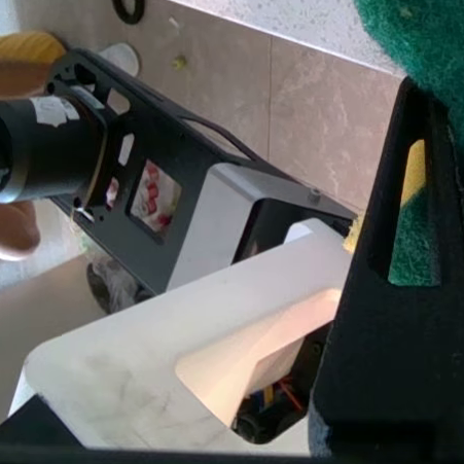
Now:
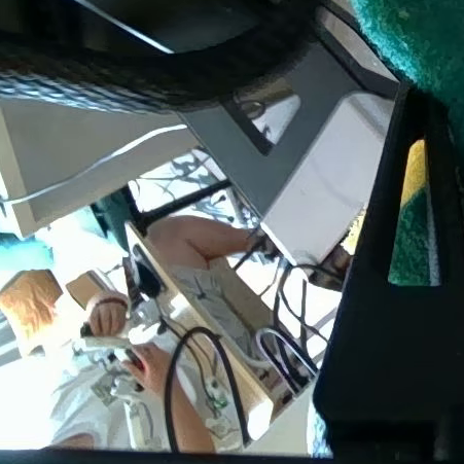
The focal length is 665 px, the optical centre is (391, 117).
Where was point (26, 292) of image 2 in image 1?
out of view
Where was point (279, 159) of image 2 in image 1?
[171, 241]
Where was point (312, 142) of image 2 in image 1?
[192, 216]
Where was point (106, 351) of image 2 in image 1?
out of view
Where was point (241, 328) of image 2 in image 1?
out of view
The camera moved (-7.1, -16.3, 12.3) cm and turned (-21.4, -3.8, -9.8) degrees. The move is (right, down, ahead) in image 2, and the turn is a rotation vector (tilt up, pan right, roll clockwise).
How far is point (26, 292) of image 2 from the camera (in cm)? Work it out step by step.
Same point in image 1: out of view, so can't triangulate
Estimated depth ≈ 398.9 cm
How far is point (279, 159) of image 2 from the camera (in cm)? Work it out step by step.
Same point in image 1: (171, 241)
Lens distortion: small
Corrected for the turn = (171, 241) rotated by (21.4, 3.8, 9.8) degrees = (221, -45)
Shift in y = -45 - 159 = -204 px
Pixels from centre = -45 - 117 = -162 px
Depth = (focal length · move down - pixels from centre · move ahead) / shift = (665 · (-16.3) - (-162) · 12.3) / (-204) = (-10839.5 - (-1992.6)) / (-204) = -8846.9 / (-204) = 43.4 cm
